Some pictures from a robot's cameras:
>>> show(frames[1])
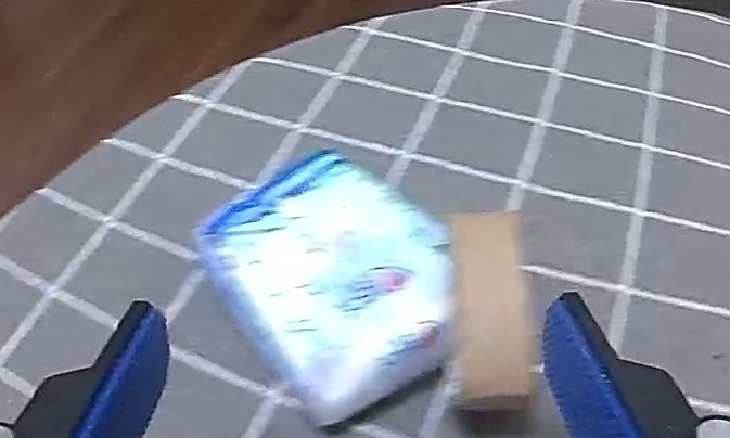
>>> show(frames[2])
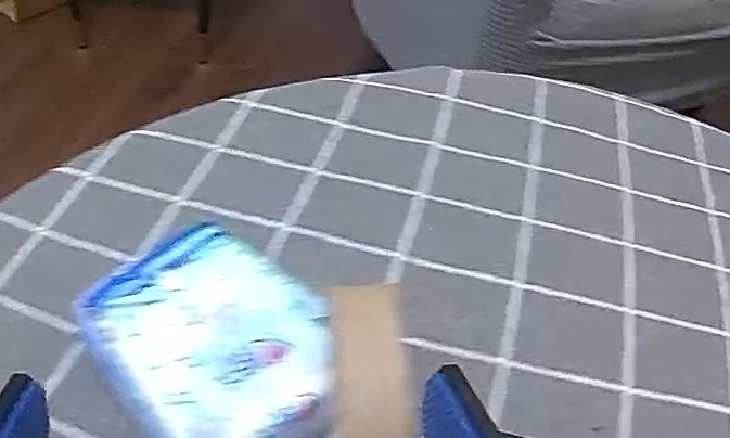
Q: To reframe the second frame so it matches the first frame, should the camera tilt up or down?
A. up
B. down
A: B
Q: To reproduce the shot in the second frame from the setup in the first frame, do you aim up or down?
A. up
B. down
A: A
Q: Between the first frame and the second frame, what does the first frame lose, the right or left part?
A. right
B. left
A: A
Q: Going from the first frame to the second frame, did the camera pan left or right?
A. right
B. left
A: A
